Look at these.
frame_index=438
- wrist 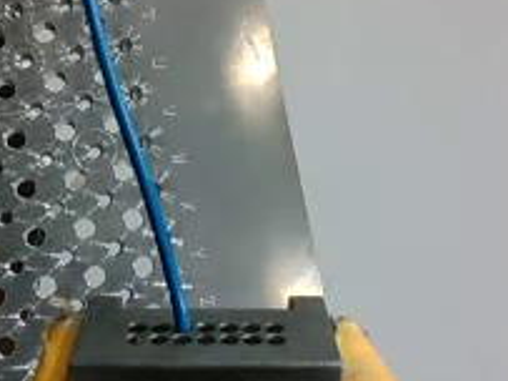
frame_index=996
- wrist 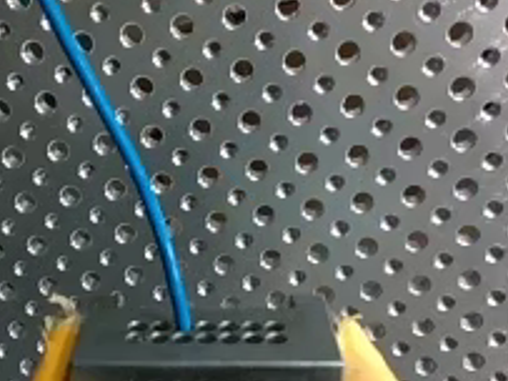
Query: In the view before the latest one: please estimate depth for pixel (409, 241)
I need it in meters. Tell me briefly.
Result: Pixel (409, 241) appears at a camera distance of 0.341 m.
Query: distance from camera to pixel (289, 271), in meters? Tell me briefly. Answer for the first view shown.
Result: From the lens, pixel (289, 271) is about 0.314 m away.
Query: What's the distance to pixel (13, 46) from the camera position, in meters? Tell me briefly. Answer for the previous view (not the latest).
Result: Measured from the camera, pixel (13, 46) is 0.297 m away.
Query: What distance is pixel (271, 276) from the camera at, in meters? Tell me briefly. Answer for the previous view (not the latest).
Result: Pixel (271, 276) is at a depth of 0.312 m.
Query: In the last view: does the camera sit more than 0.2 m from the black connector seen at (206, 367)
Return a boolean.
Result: False
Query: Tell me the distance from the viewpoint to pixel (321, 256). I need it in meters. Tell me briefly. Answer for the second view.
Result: From the lens, pixel (321, 256) is about 0.321 m away.
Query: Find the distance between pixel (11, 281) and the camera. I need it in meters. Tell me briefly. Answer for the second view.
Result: The range from the camera to pixel (11, 281) is 0.325 m.
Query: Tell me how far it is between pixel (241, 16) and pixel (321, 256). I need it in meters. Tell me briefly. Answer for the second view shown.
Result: Pixel (241, 16) and pixel (321, 256) sit about 0.104 m from each other.
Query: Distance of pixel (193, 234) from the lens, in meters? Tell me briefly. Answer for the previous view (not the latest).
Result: Relative to the camera, pixel (193, 234) sits at a depth of 0.306 m.
